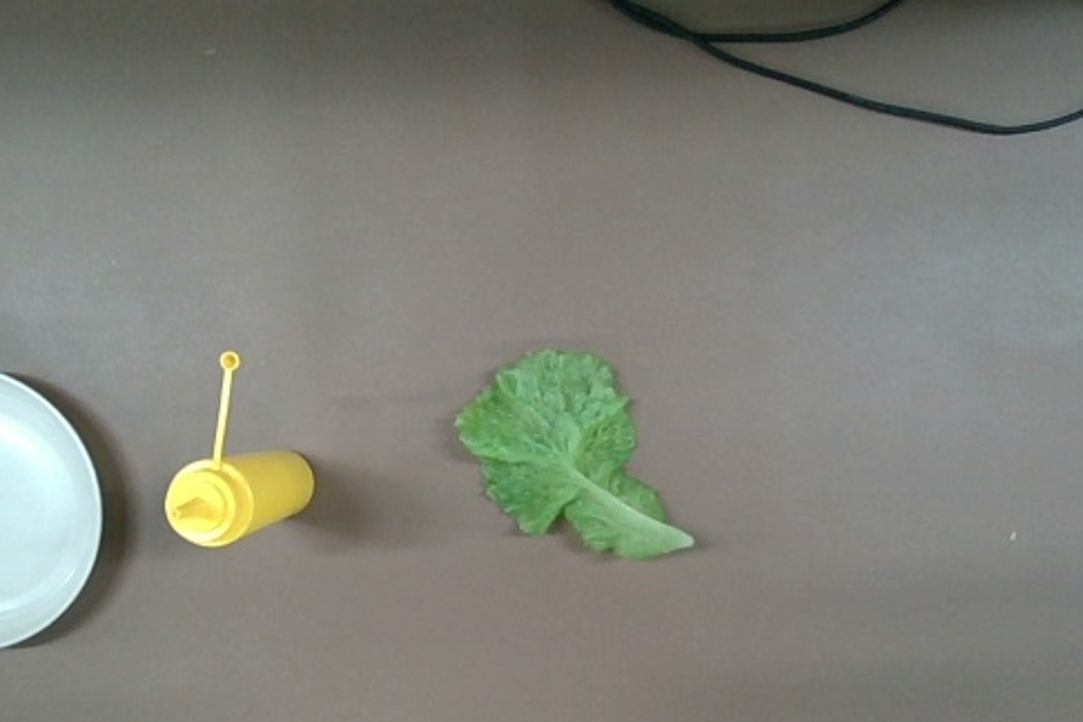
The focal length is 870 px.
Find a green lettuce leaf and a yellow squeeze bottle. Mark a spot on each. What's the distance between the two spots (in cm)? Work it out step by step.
Green lettuce leaf: pixel (549, 433), depth ~ 57.7 cm
Yellow squeeze bottle: pixel (221, 500), depth ~ 45.3 cm
Offset across the image ~ 18.3 cm
Depth offset = 57.7 - 45.3 = 12.4 cm
Distance = sqrt(offset across the image**2 + depth offset**2) = sqrt(18.3**2 + 12.4**2) = 22.1 cm
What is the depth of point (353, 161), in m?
0.58
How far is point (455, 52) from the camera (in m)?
0.58
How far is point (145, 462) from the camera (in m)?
0.60
